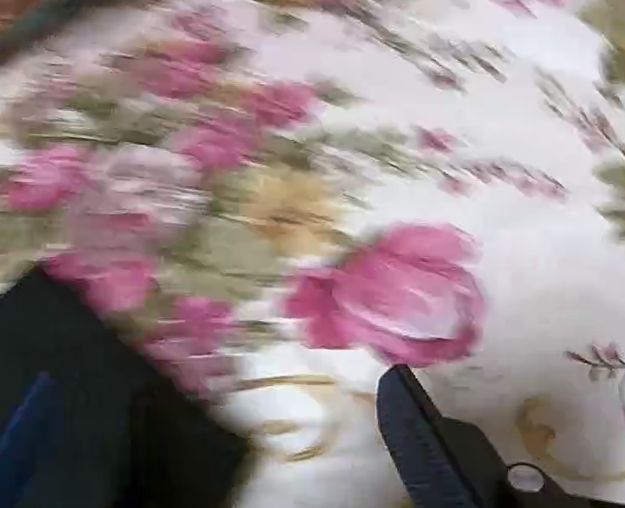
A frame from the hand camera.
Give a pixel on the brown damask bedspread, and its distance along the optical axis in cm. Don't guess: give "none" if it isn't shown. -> none
